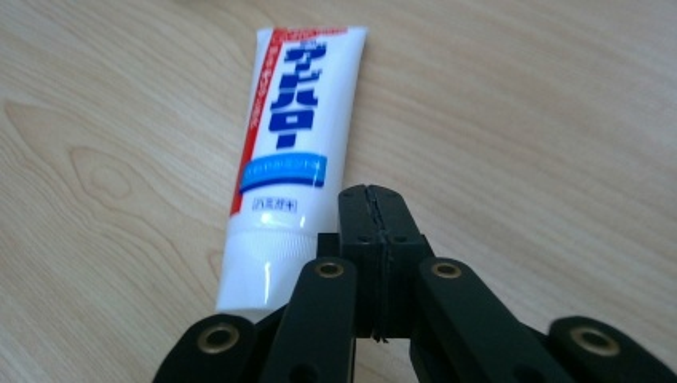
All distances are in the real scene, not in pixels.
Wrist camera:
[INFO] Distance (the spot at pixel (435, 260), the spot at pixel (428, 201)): 8.4 cm
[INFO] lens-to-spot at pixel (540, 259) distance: 14.3 cm
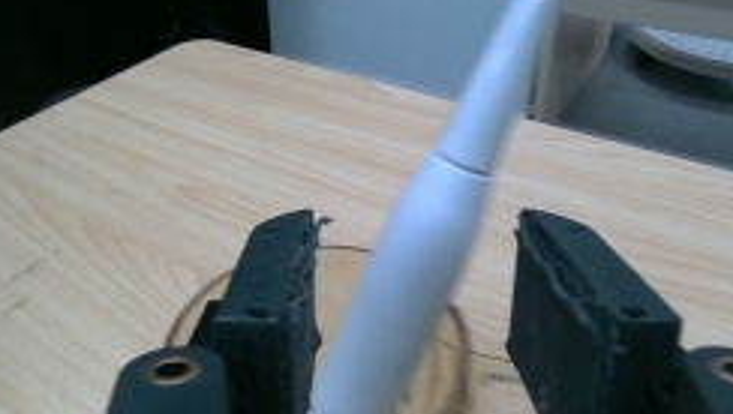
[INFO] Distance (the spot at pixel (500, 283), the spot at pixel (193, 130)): 24.6 cm
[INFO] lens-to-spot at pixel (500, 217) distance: 36.7 cm
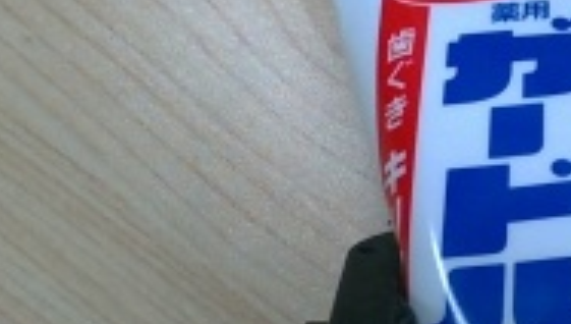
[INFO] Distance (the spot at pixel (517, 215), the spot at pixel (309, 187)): 5.5 cm
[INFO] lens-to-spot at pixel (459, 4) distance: 8.8 cm
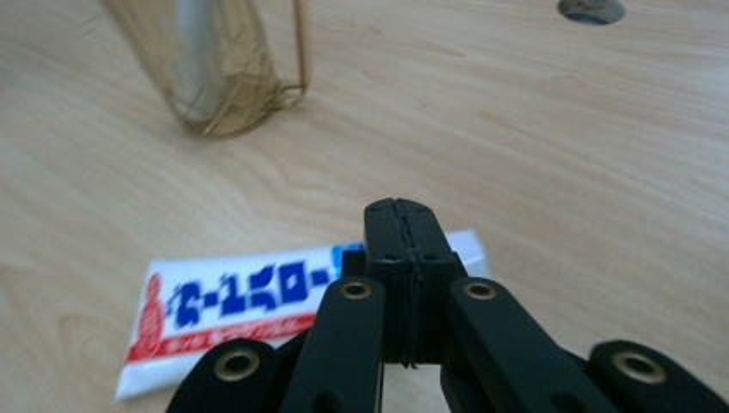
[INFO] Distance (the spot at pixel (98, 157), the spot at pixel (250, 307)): 16.4 cm
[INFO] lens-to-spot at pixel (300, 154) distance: 22.9 cm
